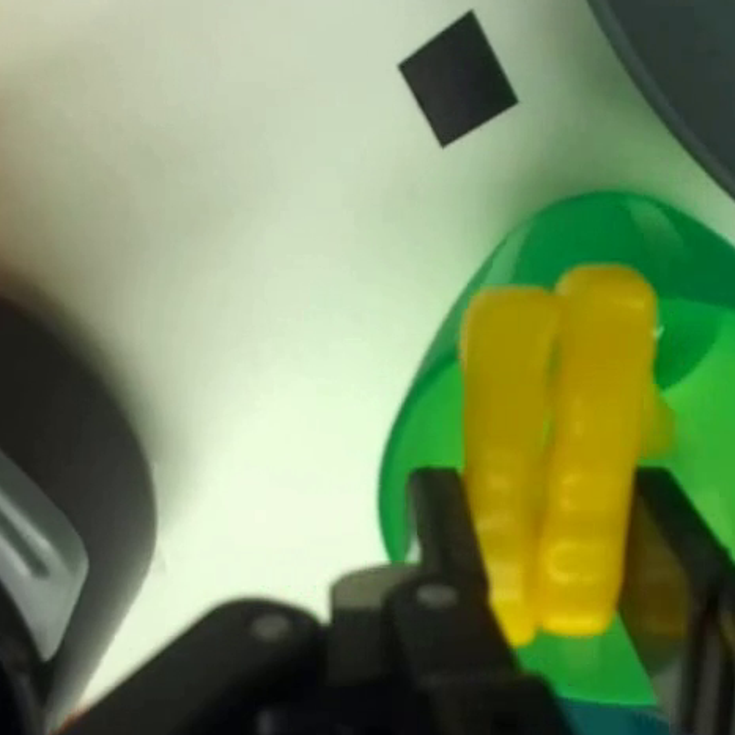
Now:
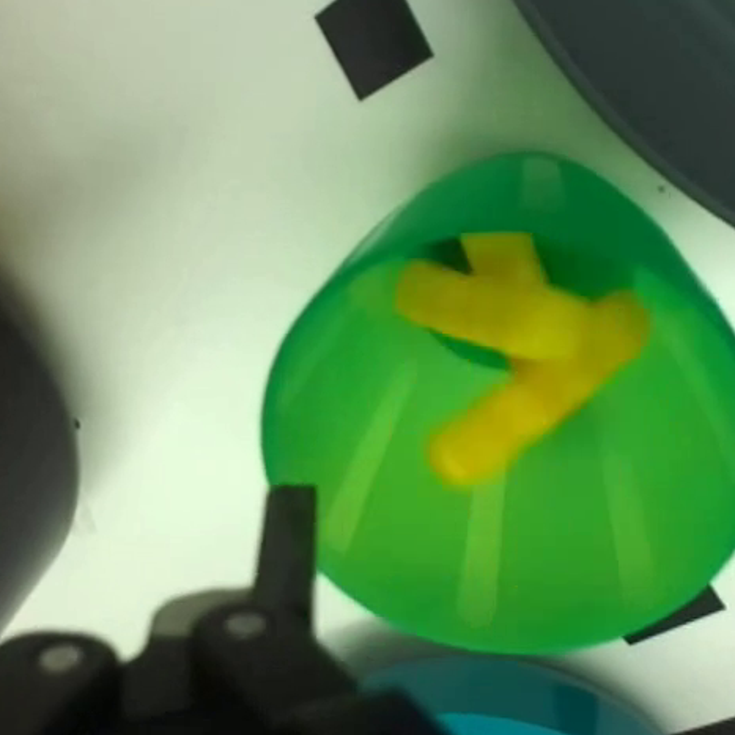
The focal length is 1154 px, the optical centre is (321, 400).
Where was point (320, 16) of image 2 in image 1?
[403, 64]
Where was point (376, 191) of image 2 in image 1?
[461, 236]
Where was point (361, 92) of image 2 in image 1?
[444, 138]
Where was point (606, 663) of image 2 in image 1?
hidden
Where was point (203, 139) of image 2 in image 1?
[283, 186]
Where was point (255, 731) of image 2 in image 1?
on the gripper
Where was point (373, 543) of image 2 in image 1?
hidden
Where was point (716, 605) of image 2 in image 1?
out of view
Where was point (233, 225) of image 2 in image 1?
[312, 271]
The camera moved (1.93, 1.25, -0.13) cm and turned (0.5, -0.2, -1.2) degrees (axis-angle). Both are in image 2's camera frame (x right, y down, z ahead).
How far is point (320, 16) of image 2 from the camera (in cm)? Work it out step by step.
Same point in image 1: (403, 64)
Lens distortion: small
Corrected for the turn = (403, 64) rotated by (-0.5, 0.2, 1.2) degrees = (414, 77)
Disparity in x = 414 - 320 = 94 px
Pixels from centre = 414 - 321 = 93 px
Depth = (focal length * move right - pixels from centre * move ahead) / disparity = (1154 * 1.93 - 93 * (-0.13)) / 94 = (2227.22 - (-12.09)) / 94 = 2239.31 / 94 = 23.8 cm
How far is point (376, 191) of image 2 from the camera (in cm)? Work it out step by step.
Same point in image 1: (461, 236)
Lens distortion: small
Corrected for the turn = (461, 236) rotated by (-0.5, 0.2, 1.2) degrees = (468, 249)
Disparity in x = 468 - 376 = 92 px
Pixels from centre = 468 - 321 = 147 px
Depth = (focal length * move right - pixels from centre * move ahead) / disparity = (1154 * 1.93 - 147 * (-0.13)) / 92 = (2227.22 - (-19.11)) / 92 = 2246.33 / 92 = 24.4 cm
